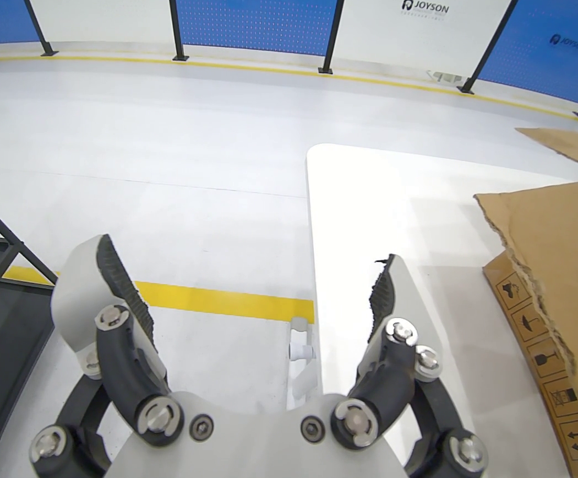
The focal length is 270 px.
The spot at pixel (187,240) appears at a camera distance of 1.13 metres.
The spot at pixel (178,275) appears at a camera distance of 1.02 metres.
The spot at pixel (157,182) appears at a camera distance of 1.32 metres.
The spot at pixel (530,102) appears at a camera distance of 2.79 metres.
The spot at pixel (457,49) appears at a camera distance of 2.42 metres.
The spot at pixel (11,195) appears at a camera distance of 1.11 metres.
